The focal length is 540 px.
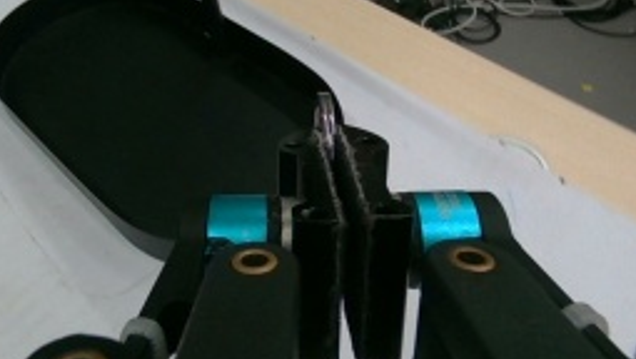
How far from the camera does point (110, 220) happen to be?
1.008 ft

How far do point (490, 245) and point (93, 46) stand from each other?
0.408m

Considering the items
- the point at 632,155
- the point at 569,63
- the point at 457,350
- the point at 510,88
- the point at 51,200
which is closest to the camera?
the point at 457,350

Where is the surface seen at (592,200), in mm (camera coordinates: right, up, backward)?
(153, -11, -319)

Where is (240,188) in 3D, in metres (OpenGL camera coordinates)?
(-0.047, -0.005, -0.327)

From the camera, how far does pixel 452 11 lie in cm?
145.0

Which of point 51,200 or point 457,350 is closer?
point 457,350

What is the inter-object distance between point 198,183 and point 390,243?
0.264 meters

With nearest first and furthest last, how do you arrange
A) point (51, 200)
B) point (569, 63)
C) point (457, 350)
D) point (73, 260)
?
point (457, 350) → point (73, 260) → point (51, 200) → point (569, 63)

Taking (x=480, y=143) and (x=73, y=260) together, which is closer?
(x=73, y=260)

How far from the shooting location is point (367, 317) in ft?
0.278

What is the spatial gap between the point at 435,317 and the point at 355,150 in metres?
0.037

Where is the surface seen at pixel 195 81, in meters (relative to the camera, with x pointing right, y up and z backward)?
(-0.089, 0.072, -0.385)

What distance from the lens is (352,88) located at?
380 millimetres

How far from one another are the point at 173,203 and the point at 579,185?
24.8cm

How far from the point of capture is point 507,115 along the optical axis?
380mm

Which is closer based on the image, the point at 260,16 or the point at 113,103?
the point at 113,103

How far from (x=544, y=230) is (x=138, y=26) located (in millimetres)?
332

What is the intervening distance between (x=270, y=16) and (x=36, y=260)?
0.841 ft

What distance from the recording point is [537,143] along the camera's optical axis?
0.365 meters

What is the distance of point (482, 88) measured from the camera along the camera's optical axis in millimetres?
399

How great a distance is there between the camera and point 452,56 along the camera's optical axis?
42.2 centimetres

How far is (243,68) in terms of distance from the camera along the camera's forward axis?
386 mm
